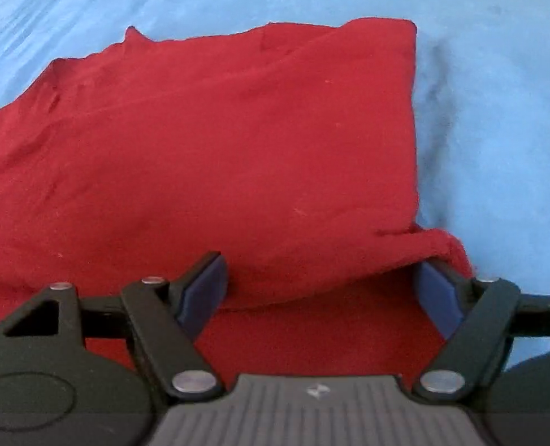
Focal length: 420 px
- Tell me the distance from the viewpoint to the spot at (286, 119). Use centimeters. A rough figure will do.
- approx. 18 cm
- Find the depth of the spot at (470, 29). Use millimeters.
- approx. 209 mm
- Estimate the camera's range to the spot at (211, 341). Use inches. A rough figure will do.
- approx. 6 in
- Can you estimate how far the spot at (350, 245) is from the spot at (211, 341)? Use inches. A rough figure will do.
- approx. 2 in
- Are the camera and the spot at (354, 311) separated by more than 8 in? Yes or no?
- no
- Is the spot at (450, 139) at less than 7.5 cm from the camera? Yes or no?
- no
